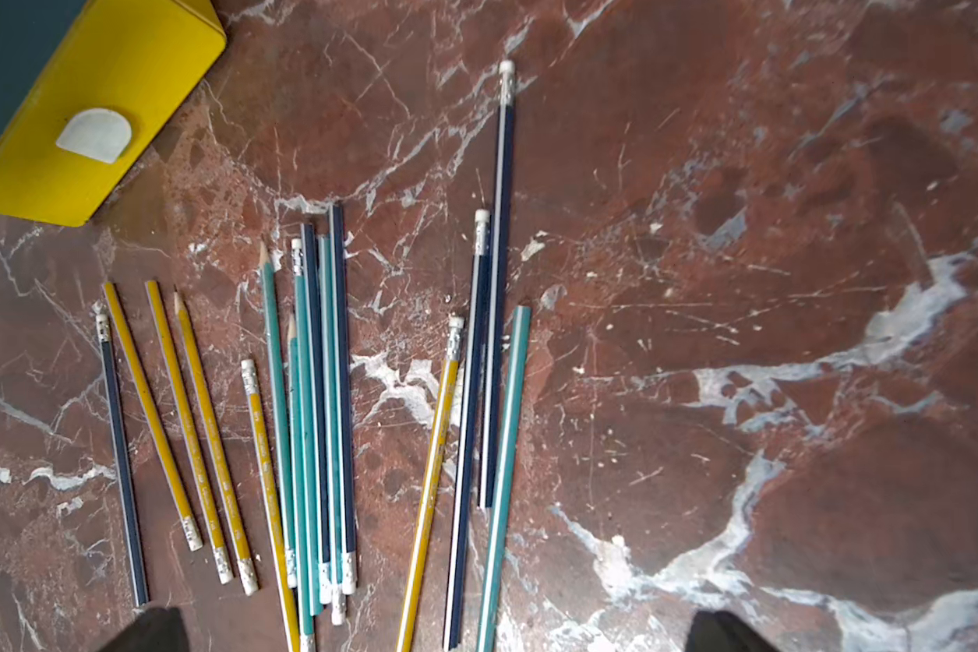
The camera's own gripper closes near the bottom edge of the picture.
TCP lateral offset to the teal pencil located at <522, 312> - 0.036 m right
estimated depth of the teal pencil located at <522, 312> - 0.231 m
